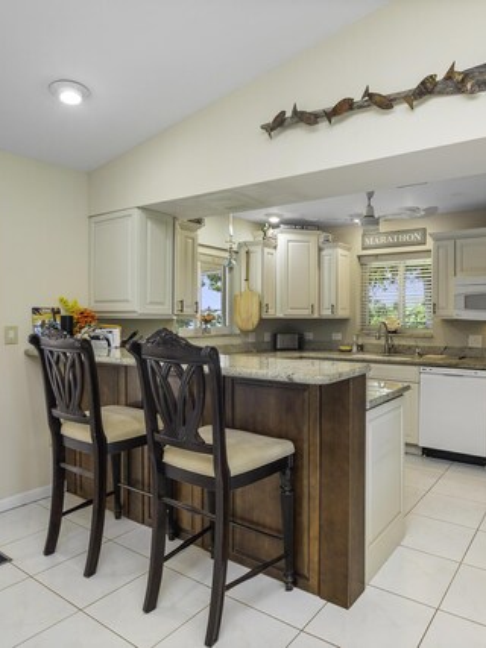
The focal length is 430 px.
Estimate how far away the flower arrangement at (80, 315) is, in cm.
319.7
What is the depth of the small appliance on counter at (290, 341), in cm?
567.2
